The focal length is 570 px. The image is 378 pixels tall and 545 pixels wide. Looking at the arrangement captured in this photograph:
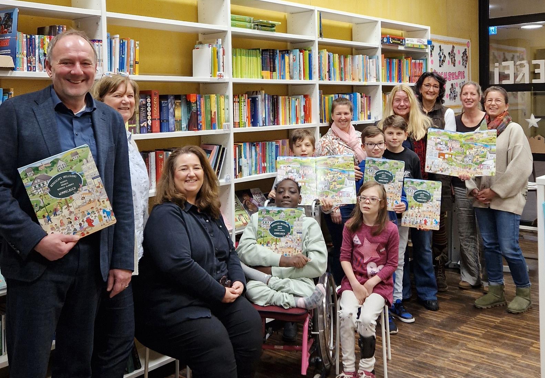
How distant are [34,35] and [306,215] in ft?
6.25

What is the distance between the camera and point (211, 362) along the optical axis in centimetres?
266

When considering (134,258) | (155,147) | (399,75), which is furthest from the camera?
(399,75)

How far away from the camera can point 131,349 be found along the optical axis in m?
2.64

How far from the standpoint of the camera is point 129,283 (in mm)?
2498

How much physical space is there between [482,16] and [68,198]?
680 cm

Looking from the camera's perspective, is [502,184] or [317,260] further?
[502,184]

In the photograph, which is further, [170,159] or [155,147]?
[155,147]

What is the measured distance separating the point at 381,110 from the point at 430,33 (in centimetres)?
158

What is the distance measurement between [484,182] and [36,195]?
3.33 m

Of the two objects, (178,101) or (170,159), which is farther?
(178,101)

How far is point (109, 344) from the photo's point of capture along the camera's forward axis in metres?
2.55

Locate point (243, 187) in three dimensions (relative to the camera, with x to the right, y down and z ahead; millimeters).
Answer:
(-229, -10, 4507)

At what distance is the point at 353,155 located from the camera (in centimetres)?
397

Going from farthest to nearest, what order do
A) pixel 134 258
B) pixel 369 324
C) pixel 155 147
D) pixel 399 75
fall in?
pixel 399 75
pixel 155 147
pixel 369 324
pixel 134 258

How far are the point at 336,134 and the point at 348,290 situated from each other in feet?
4.86

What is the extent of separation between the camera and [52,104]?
7.23 ft

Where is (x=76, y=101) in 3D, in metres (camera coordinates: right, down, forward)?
(-0.77, -0.35, 2.26)

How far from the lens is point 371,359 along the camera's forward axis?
10.4ft

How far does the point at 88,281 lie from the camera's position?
2.26 metres

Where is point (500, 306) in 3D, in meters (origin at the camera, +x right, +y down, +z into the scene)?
(1.83, 0.94, 4.52)

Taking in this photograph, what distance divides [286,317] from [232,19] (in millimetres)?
2146

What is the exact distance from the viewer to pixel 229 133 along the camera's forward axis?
13.0 ft
